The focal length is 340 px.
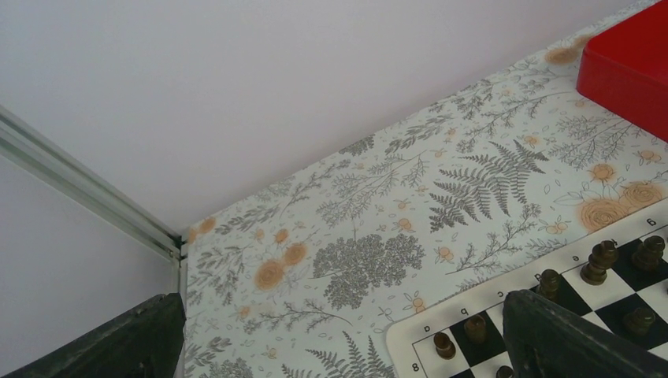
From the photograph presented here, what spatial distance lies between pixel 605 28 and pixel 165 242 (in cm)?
72.2

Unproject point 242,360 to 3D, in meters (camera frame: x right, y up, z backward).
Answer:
(-0.101, -0.187, -0.367)

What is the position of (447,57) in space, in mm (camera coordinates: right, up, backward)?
(160, 186, -483)

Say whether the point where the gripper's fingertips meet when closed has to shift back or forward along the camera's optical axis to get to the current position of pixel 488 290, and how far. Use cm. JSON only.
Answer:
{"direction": "forward", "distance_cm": 22.4}

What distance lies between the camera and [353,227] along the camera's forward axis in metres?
0.421

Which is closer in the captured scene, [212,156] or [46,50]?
[46,50]

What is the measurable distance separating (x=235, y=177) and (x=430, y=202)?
0.290m

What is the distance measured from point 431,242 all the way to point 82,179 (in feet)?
1.436

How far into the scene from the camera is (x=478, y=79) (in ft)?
1.713

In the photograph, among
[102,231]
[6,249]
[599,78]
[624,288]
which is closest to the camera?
[624,288]

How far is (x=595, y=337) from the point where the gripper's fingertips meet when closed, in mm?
57

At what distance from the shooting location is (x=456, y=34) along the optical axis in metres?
0.462

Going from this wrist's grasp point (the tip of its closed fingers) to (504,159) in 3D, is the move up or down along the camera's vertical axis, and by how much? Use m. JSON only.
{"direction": "up", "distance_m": 0.068}

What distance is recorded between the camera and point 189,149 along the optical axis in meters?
0.467

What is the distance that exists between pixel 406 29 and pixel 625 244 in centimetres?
33.6

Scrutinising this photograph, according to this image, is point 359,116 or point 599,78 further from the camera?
point 359,116

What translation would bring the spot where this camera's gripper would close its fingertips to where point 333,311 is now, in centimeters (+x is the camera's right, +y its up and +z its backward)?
(-0.4, -9.7, -26.8)

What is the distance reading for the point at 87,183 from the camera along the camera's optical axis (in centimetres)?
43.7

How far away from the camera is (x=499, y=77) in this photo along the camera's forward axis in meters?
0.489

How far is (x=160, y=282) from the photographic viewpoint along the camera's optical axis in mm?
508

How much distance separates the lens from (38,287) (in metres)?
0.341

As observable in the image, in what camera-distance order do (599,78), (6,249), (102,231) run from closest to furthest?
(6,249) < (599,78) < (102,231)

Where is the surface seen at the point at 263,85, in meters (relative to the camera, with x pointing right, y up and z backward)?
(-0.092, 0.132, -0.438)

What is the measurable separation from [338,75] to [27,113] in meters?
0.367

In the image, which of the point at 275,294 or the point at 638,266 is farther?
the point at 275,294

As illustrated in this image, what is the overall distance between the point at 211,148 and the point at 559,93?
0.467 meters

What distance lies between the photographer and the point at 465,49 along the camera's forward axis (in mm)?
481
